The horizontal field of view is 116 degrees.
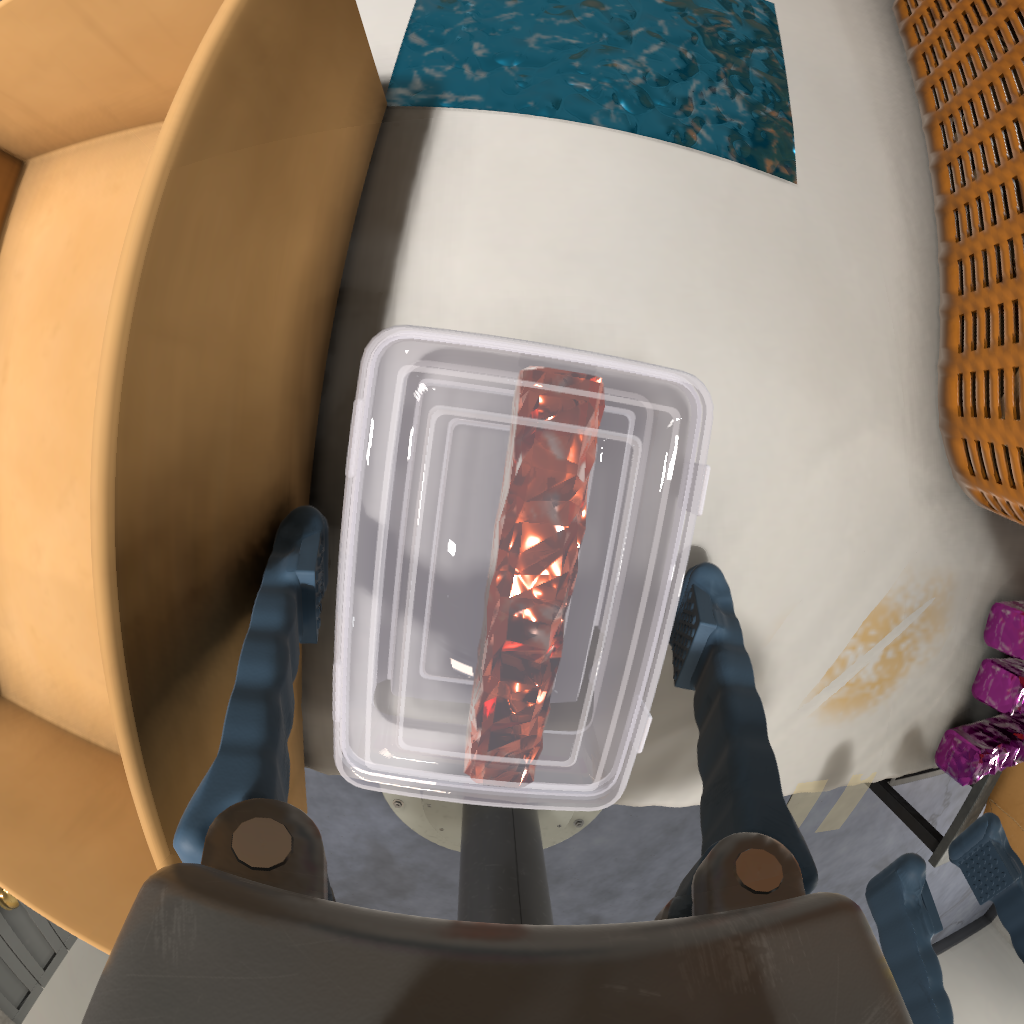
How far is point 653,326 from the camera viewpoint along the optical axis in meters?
0.184

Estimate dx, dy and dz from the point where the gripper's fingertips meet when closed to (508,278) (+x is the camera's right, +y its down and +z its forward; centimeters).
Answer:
(0.1, -11.1, 0.4)

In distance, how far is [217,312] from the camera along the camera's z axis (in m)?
0.095

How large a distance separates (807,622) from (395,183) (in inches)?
10.44

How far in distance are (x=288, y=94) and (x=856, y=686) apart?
340 millimetres

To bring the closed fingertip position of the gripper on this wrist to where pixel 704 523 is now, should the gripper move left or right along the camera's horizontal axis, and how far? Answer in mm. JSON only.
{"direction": "right", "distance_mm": 81}

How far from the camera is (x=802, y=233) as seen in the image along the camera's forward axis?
7.08 inches

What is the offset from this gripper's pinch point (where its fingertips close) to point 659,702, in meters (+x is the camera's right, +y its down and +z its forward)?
(0.068, 0.063, 0.034)

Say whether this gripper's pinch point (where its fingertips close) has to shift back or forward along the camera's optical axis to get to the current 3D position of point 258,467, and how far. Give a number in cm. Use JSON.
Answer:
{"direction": "back", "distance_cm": 4.0}

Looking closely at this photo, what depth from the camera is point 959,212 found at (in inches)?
6.19

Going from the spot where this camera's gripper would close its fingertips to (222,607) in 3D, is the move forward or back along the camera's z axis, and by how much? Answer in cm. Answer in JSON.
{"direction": "back", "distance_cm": 5.5}

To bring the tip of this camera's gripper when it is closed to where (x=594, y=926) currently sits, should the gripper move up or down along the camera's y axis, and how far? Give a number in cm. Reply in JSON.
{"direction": "down", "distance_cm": 2.8}

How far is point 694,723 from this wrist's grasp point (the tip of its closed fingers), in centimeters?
12.1

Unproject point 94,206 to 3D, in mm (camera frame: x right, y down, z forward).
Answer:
(-204, -150, 154)

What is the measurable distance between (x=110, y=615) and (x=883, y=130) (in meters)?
0.376

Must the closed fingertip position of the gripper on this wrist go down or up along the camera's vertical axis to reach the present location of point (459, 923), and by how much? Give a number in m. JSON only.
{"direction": "down", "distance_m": 0.026}

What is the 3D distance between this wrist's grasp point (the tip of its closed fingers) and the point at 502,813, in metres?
0.803

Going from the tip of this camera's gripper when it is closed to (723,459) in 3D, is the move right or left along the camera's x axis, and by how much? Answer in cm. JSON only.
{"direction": "right", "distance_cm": 8.9}

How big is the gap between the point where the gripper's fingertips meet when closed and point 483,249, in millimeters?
124

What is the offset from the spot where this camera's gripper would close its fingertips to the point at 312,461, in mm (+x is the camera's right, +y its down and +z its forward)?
(-75, -42, 9)
